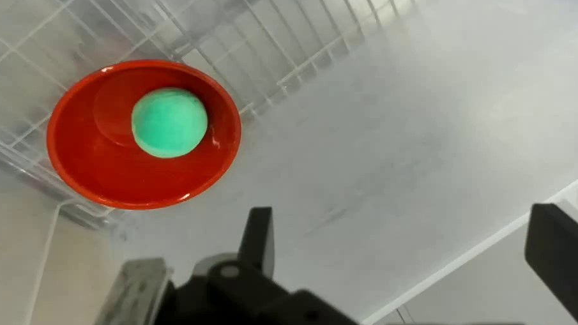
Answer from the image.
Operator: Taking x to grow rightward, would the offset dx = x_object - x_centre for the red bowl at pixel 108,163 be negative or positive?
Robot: negative
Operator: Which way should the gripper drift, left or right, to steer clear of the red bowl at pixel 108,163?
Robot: right
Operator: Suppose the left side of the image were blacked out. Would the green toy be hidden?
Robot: yes
